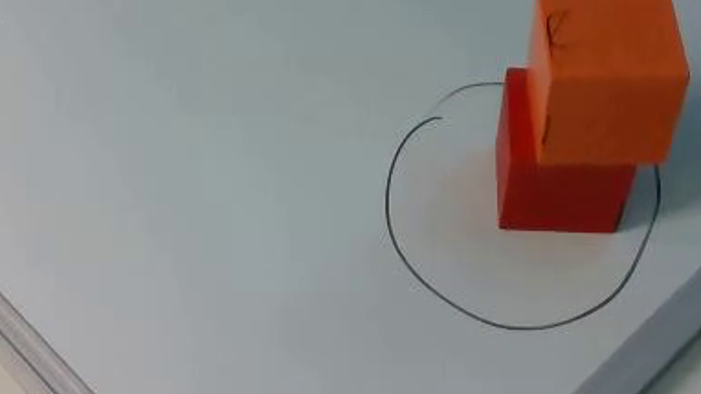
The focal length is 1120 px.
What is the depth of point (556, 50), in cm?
41.0
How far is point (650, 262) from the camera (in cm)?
47.0
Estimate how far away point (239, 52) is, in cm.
56.1
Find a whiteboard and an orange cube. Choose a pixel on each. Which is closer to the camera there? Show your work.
Whiteboard: pixel (122, 8), depth: about 58.6 cm
Orange cube: pixel (608, 61), depth: about 40.5 cm
Comparison: 40.5 < 58.6
Closer to the camera: orange cube
